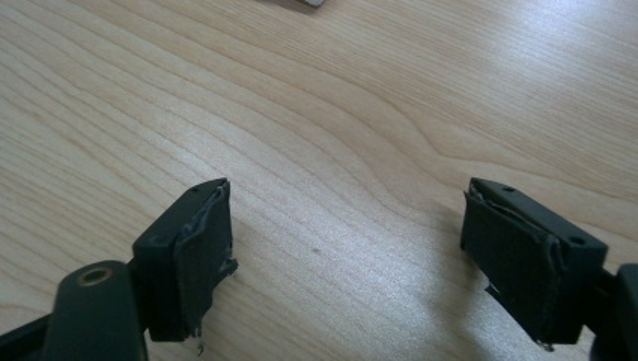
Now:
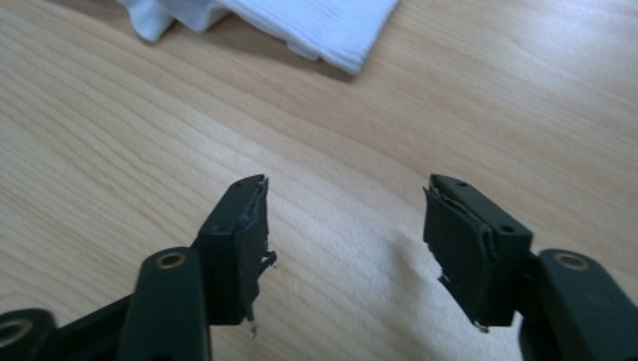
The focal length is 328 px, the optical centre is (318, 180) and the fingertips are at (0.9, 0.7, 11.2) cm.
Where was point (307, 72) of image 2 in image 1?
[267, 5]
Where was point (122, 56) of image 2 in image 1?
out of view
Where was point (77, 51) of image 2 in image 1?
out of view
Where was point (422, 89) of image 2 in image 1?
[387, 20]
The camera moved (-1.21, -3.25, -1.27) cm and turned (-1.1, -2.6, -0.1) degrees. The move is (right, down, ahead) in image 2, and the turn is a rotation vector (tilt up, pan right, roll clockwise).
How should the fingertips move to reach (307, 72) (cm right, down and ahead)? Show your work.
Match in image 1: (267, 5)
Lens distortion: small
Corrected for the turn = (267, 5) rotated by (1.1, 2.6, 0.1) degrees = (282, -2)
Disparity in y = -2 - 72 = -74 px
Pixels from centre = -2 - 180 = -182 px
Depth = (focal length * move down - pixels from centre * move ahead) / disparity = (328 * (-3.25) - (-182) * (-1.27)) / (-74) = (-1066 - 231.14) / (-74) = -1297.14 / (-74) = 17.5 cm
Right of the camera = (x - centre x) * depth / focal length = (307 - 318) * 17.5 / 328 = -0.6 cm
Down from the camera = (y - centre y) * depth / focal length = (72 - 180) * 17.5 / 328 = -5.8 cm
From the fingertips = (right, down, depth) - fingertips = (-0.6, -5.8, 17.5) - (0.9, 0.7, 11.2) = (-1.5, -6.5, 6.3) cm
Would closing now pinch that exact spot? no
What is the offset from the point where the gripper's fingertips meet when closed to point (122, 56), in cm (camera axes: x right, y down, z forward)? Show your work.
Match in image 1: out of view, so can't triangulate
Estimated depth ~ 18.2 cm
Right of the camera = (x - centre x) * depth / focal length = (122 - 318) * 18.2 / 328 = -10.9 cm
Down from the camera = (y - centre y) * depth / focal length = (56 - 180) * 18.2 / 328 = -6.9 cm
From the fingertips = (right, down, depth) - fingertips = (-10.9, -6.9, 18.2) - (0.9, 0.7, 11.2) = (-11.8, -7.6, 7.0) cm
Would closing now pinch that exact spot? no
